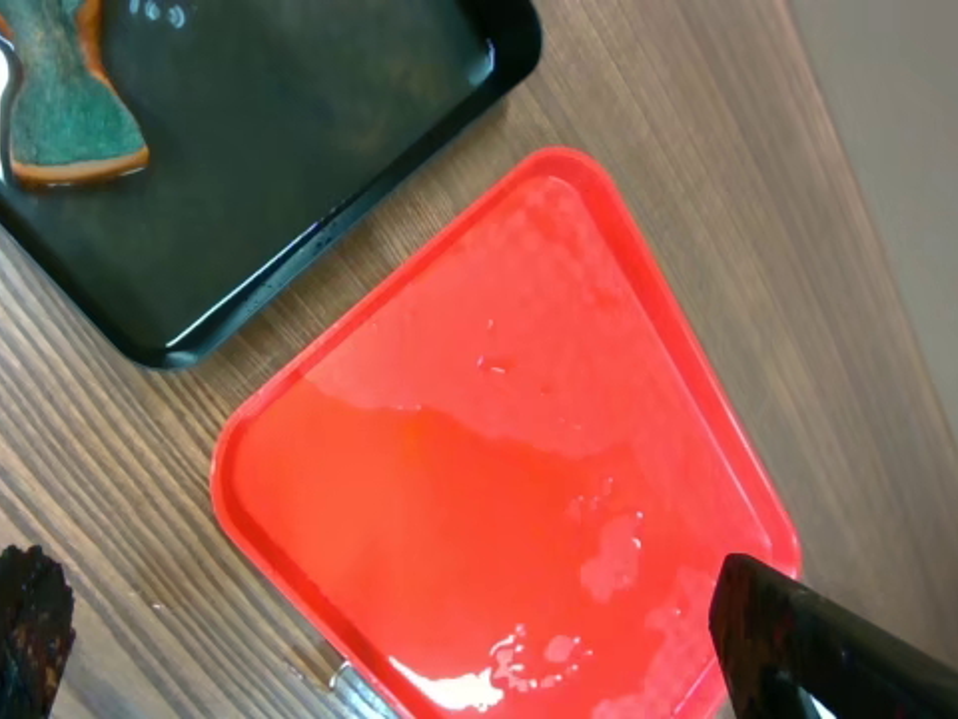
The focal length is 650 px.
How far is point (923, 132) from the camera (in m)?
0.461
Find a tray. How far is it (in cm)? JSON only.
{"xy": [493, 490], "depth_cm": 38.9}
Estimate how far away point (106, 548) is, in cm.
30.1
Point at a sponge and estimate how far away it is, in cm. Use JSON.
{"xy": [76, 142], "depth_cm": 25.5}
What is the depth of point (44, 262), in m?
0.274
